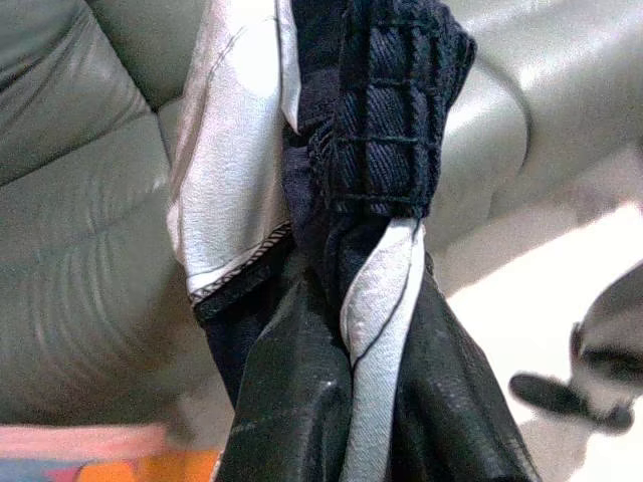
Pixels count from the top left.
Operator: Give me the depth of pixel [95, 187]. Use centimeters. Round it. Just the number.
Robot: 70
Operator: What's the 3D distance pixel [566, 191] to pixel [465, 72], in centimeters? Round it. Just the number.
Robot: 104
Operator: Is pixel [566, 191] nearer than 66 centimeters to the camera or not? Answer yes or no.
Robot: No
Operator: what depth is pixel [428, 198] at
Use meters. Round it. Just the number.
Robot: 0.06
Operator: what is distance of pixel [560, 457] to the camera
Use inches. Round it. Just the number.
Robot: 27
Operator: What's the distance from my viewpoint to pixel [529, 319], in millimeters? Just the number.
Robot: 820
